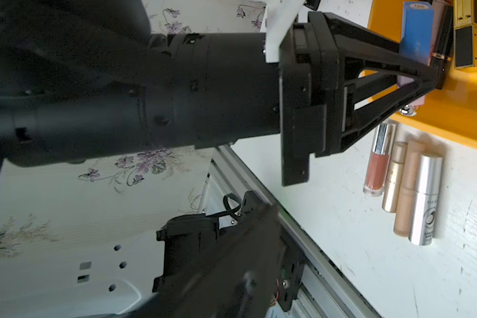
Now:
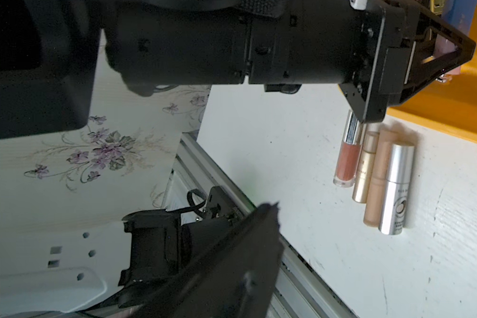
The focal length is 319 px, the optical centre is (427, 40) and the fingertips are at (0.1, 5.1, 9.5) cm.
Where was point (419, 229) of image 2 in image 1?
[449, 240]
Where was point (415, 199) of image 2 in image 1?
[444, 211]
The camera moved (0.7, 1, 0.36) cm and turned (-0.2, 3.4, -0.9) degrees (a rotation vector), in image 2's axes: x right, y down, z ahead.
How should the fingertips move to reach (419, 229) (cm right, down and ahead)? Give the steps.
Same point in image 1: (449, 240)
Lens distortion: small
With the camera's turn undone = (449, 240) rotated by (0.2, -3.4, 0.9) degrees = (427, 238)
Disparity in y = 238 - 229 = 9 px, too small to triangulate
Estimated depth ≈ 29.2 cm
Right of the camera ≈ -0.7 cm
Down from the camera ≈ 16.2 cm
Offset = (right, down, depth) - fingertips = (-0.7, 16.2, 29.2) - (0.1, 5.1, 9.5) = (-0.8, 11.1, 19.7) cm
Would closing now pinch that exact spot? no
